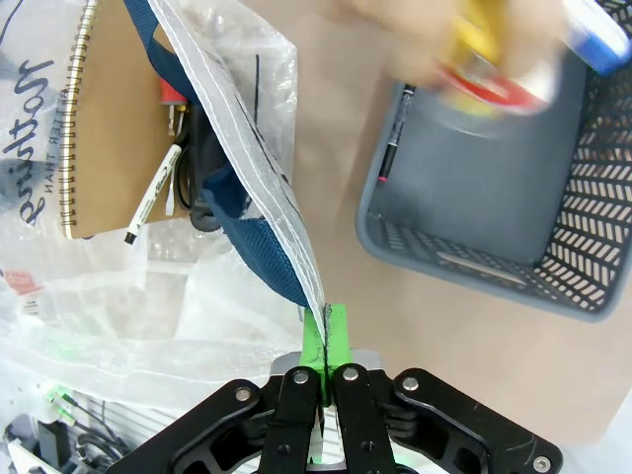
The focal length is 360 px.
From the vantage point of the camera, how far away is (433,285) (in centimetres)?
34.6

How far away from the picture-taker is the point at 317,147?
33.2 cm

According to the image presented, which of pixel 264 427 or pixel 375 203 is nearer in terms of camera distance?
pixel 264 427

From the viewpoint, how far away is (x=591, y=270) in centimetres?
25.4

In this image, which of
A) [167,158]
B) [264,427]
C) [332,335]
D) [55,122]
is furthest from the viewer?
[167,158]

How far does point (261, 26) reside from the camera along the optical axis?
0.31 meters

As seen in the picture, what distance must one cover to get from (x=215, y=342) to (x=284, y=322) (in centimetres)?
8.2

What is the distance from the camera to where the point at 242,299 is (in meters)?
0.35

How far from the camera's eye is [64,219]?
0.22 m

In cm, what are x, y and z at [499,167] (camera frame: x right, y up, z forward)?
(18.3, 7.6, 32.1)

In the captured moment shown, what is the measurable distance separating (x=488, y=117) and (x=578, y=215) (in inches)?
5.31

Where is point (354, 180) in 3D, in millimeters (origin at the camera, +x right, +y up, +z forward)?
(35, 60, 334)

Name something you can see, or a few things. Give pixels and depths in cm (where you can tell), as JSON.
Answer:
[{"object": "white pen", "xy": [152, 197], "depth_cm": 28.2}, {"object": "dark grey mesh basket", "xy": [475, 197]}]

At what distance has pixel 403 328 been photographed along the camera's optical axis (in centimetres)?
35.6

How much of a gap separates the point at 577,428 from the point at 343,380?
0.51 m

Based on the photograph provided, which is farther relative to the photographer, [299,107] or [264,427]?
[299,107]

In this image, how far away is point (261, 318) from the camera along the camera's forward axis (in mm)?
356

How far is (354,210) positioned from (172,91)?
199mm
